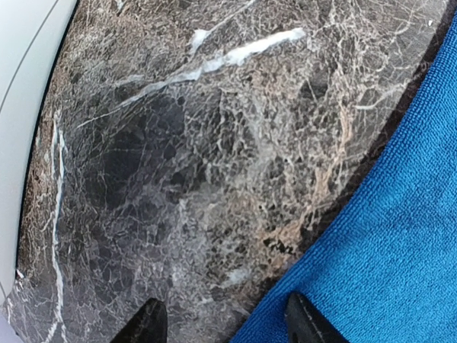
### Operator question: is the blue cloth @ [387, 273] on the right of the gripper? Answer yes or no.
Yes.

